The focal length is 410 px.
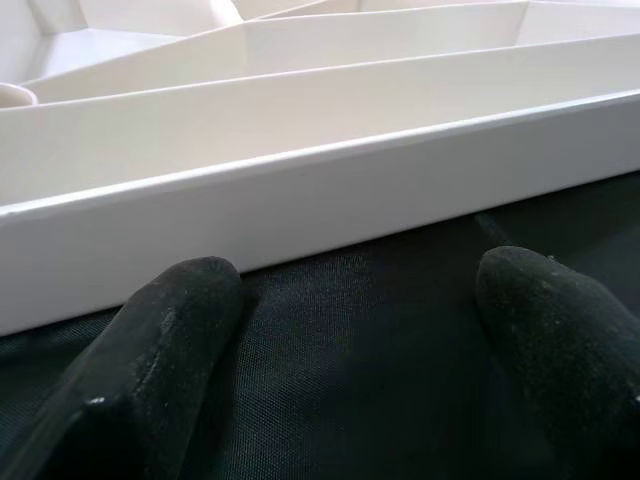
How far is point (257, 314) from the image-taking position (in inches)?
4.00

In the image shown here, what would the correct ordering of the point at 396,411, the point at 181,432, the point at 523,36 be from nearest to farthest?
the point at 181,432 < the point at 396,411 < the point at 523,36

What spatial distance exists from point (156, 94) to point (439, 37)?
0.179 m

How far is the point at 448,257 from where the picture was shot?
11.8cm

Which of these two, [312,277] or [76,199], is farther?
[312,277]

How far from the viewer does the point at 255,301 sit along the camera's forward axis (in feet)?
0.340

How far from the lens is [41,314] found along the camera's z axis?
88mm

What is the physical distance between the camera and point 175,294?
2.77 inches

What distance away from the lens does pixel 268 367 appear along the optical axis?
9.3 cm

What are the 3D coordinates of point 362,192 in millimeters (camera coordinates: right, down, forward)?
(9, -11, 100)

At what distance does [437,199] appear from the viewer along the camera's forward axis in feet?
0.375

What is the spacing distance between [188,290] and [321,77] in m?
0.096

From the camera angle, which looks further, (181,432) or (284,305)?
(284,305)

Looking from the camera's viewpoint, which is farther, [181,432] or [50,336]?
[50,336]

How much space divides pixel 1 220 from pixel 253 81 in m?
0.086

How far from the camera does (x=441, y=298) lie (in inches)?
4.26

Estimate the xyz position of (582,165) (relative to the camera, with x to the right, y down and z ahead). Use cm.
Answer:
(8.8, -2.5, 13.8)

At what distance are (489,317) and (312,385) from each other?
4.2 cm

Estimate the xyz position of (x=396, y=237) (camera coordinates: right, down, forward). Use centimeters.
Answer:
(2.2, -0.1, 12.1)

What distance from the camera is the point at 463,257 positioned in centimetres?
11.8

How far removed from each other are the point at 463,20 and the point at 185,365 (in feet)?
0.806

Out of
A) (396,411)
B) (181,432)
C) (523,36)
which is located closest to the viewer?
(181,432)
